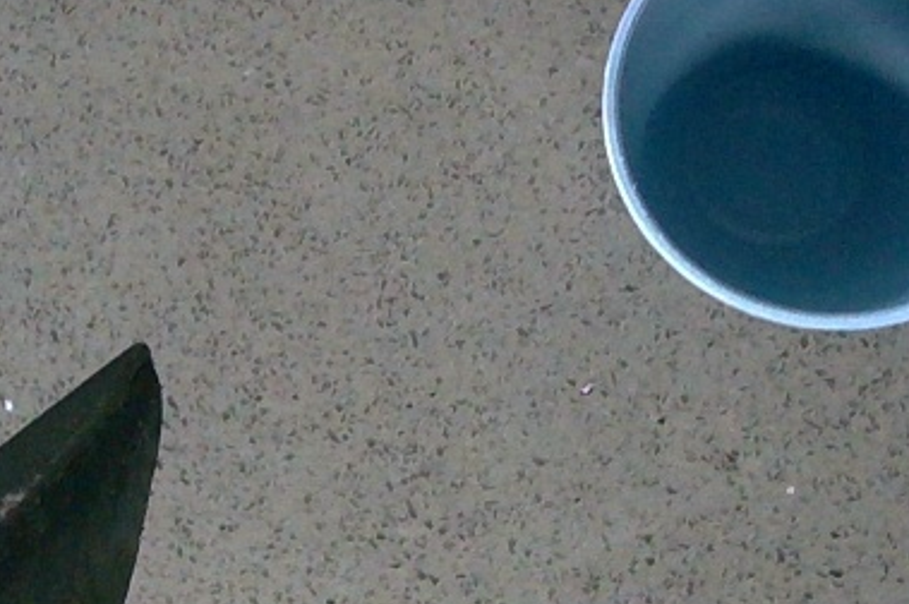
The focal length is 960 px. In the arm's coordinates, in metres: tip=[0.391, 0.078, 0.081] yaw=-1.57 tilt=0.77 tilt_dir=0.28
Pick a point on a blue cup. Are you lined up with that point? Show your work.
Blue cup: pixel (847, 94)
Going straight down, the gripper lands at: (635, 386)
Offset right in the image ≈ 0.059 m
Offset up in the image ≈ 0.078 m
Image right, in the arm's axes = (cos(yaw), sin(yaw)) = (cos(-1.57), sin(-1.57)) = (0.001, -1.000)
Image up, in the arm's axes = (-sin(yaw), cos(yaw)) = (1.000, 0.001)
Move = offset right * image right + offset up * image up = 0.059 * (0.001, -1.000) + 0.078 * (1.000, 0.001) = (0.078, -0.059) m
Target = tip + move = (0.391, 0.078) + (0.078, -0.059) = (0.469, 0.019) m
Distance to move = sqrt(0.078^2 + (-0.059)^2) = 0.098 m
Lined up (within 0.02 m)? 0.098 >= 0.02, so no
